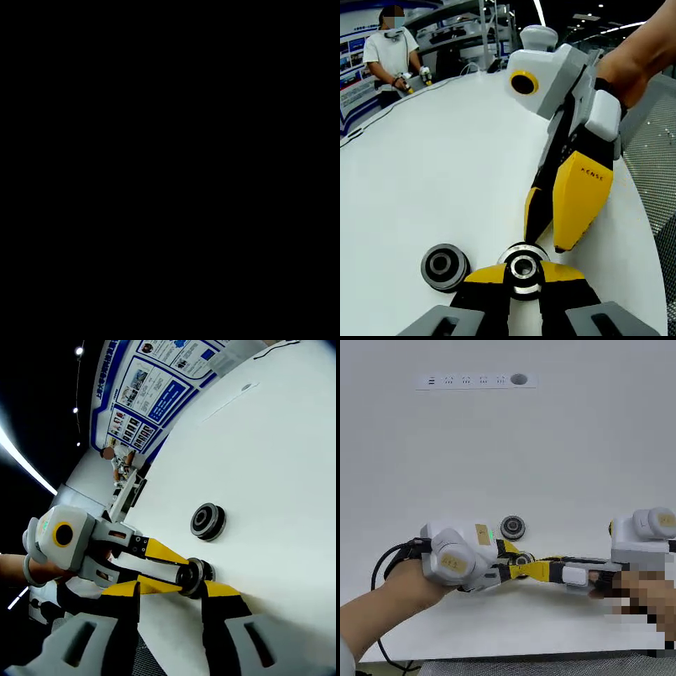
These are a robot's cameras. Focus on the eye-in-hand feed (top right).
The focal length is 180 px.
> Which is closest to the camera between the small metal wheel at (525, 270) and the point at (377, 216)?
The small metal wheel at (525, 270)
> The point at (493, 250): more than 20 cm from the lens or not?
No
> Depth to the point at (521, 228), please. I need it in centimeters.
Approximately 16.3 cm
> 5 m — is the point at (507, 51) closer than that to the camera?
Yes
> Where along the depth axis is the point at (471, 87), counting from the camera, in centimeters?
Approximately 80.6 cm
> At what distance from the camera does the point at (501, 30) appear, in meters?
Approximately 2.442 m
